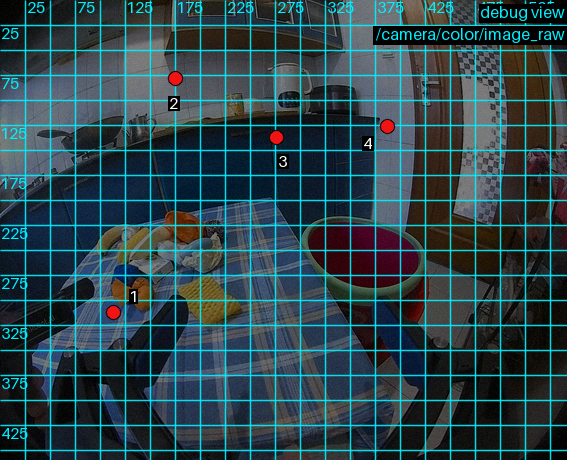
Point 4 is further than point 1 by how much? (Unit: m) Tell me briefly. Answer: Something like 0.866 m.
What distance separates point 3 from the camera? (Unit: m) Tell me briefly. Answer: Depth: 0.852 m.
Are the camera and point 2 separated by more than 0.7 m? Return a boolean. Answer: True
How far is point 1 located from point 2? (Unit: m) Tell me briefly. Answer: Looks like 1.235 m.
